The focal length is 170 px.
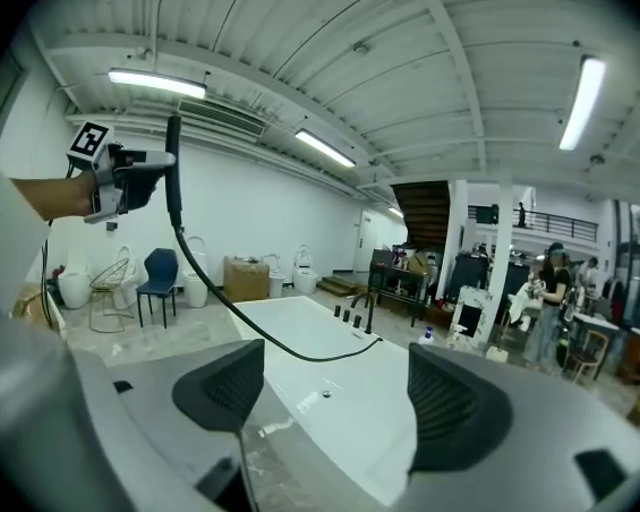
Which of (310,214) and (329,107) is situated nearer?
(329,107)

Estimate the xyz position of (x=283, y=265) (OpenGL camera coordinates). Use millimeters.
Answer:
(-785, -205, -3652)

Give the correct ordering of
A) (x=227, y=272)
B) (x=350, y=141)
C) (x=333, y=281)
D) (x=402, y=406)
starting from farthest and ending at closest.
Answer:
(x=333, y=281)
(x=227, y=272)
(x=350, y=141)
(x=402, y=406)

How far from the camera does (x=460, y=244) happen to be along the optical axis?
331.8cm

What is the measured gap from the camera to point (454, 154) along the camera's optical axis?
2.042 m

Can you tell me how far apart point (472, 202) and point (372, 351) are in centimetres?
848.7

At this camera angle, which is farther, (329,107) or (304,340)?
(329,107)

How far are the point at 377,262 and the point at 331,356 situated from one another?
2.732 meters

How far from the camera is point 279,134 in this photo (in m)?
2.570

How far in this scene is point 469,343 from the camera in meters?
1.653

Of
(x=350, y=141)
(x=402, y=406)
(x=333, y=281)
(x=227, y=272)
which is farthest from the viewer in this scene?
(x=333, y=281)

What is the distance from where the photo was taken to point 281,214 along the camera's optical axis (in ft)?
11.328

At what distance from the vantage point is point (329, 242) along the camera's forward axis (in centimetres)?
440.7

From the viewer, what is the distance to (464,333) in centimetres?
173.0

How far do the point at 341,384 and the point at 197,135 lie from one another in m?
3.442

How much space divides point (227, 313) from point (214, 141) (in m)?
2.545

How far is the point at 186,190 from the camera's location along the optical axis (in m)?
2.291

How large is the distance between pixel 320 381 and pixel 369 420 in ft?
1.458

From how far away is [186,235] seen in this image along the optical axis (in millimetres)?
2395

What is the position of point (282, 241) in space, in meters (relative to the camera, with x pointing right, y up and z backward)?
(-0.787, 0.300, -3.557)

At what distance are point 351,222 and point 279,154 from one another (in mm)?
2796

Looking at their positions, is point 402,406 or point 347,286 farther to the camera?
point 347,286

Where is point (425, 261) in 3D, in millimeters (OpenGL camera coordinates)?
(1951, -83, -2830)
